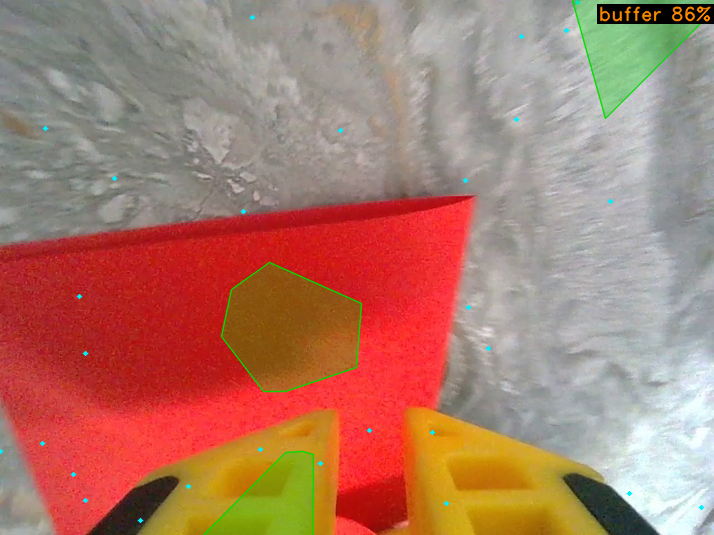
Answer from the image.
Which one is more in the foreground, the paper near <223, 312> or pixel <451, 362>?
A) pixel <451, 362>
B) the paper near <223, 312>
B)
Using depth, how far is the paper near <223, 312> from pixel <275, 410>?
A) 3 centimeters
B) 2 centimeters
A)
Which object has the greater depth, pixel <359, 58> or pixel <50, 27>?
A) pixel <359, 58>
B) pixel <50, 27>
A)
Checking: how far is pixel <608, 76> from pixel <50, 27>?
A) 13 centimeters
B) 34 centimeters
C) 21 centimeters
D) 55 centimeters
A)
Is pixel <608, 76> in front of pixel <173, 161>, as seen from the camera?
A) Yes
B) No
B)
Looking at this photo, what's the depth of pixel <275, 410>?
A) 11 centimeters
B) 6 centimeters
A)
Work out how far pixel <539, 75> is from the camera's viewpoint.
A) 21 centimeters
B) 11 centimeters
B)
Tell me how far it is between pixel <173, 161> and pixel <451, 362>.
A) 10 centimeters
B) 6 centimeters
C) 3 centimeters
A)
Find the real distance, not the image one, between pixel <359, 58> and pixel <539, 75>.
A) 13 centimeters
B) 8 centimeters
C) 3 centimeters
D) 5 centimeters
D)
